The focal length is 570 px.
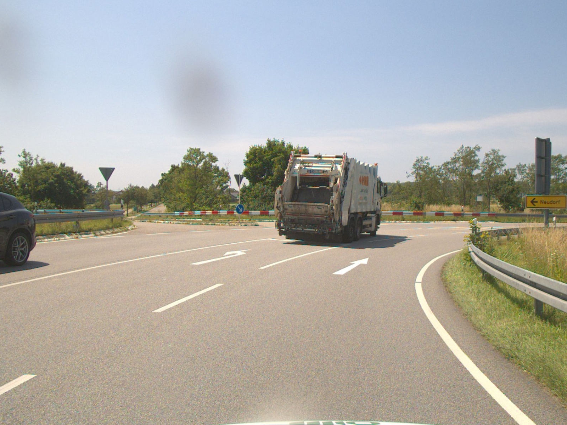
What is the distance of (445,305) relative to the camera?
30.7 feet

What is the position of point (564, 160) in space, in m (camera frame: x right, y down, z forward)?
(31.41, -5.56, 62.83)

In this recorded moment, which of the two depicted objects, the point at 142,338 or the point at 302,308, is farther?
the point at 302,308

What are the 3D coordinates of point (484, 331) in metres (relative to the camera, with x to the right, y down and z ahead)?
(2.61, 1.48, 7.36)

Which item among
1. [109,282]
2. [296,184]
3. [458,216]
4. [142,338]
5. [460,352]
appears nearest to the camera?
[460,352]

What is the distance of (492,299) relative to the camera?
8668 mm

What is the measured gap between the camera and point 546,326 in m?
6.18

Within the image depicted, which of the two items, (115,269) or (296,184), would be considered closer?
(115,269)

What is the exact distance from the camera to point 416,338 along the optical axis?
270 inches

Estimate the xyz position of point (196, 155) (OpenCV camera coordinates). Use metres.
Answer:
(-11.39, -7.18, 75.85)

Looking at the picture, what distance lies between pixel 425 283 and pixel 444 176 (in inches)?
2019

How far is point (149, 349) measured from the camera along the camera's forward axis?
19.9 feet

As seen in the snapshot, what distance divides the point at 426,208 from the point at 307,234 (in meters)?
33.5

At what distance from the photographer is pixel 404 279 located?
41.6ft

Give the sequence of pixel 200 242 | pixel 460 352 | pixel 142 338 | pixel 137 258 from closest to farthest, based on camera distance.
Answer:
pixel 460 352 → pixel 142 338 → pixel 137 258 → pixel 200 242

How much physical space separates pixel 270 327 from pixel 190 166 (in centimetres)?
7214

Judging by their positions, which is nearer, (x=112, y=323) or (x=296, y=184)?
(x=112, y=323)

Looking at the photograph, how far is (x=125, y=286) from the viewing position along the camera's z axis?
1059 centimetres

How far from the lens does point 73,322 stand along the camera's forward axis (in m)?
7.42

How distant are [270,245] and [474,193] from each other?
50.5m

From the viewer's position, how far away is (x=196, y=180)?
77.5 meters

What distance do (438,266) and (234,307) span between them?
28.5 ft

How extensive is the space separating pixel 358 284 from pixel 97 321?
18.2 feet
